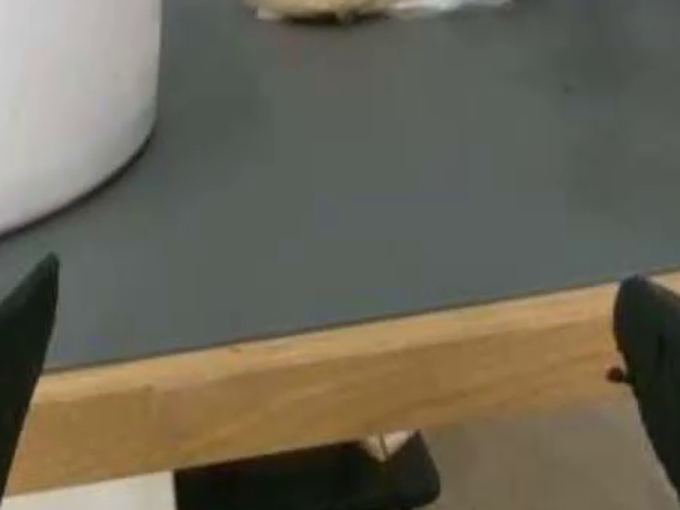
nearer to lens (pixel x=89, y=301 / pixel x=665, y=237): pixel x=89, y=301
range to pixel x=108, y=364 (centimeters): 17.9
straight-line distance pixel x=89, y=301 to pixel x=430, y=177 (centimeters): 12.6
